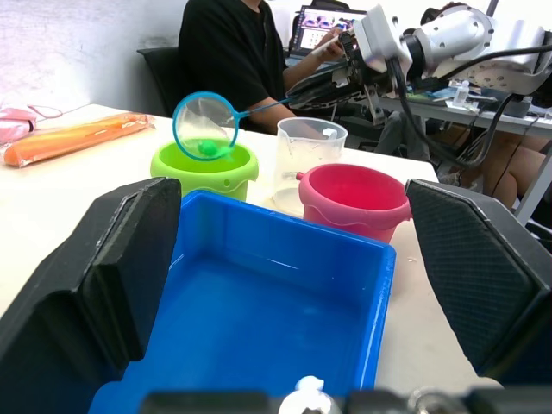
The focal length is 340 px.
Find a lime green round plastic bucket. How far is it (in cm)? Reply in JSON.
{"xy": [222, 176], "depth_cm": 34.1}
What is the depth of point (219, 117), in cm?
39.1
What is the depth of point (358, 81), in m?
0.348
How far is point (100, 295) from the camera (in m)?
0.059
